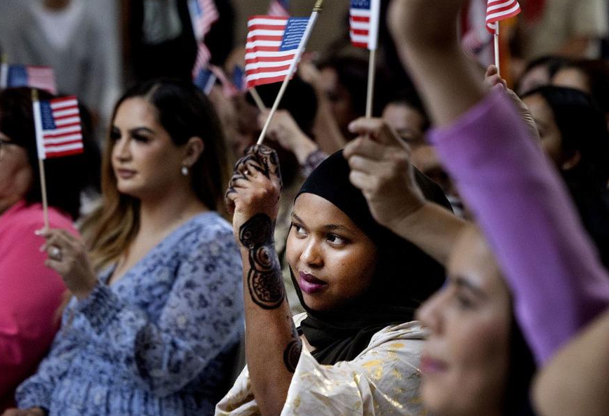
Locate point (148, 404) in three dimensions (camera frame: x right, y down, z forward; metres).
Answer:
(-0.49, 0.62, 6.25)

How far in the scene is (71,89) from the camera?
13.7 metres

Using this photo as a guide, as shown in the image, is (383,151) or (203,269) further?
(203,269)

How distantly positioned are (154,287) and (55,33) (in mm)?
7538

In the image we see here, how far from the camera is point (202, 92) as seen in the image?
284 inches

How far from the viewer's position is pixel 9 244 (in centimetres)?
731

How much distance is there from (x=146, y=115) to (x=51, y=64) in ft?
22.2

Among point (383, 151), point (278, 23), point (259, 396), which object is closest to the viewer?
point (383, 151)

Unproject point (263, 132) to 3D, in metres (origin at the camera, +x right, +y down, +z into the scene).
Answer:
(-0.09, -0.17, 4.45)

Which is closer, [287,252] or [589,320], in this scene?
[589,320]

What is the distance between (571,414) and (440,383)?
280 millimetres

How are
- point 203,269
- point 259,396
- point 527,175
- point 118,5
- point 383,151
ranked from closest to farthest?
point 527,175 → point 383,151 → point 259,396 → point 203,269 → point 118,5

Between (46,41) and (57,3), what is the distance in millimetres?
305

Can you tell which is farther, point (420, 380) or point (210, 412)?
point (210, 412)

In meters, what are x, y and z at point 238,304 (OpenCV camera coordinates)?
(-0.21, 0.31, 6.38)

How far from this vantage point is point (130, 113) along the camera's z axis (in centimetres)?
705

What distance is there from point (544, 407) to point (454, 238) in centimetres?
112

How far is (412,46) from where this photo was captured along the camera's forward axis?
2558 mm

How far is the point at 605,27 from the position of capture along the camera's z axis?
548 inches

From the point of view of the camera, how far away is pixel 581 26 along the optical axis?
46.8 ft

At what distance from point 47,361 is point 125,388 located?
2.00 ft

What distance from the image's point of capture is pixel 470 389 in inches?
99.0

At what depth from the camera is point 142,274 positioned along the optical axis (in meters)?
6.59
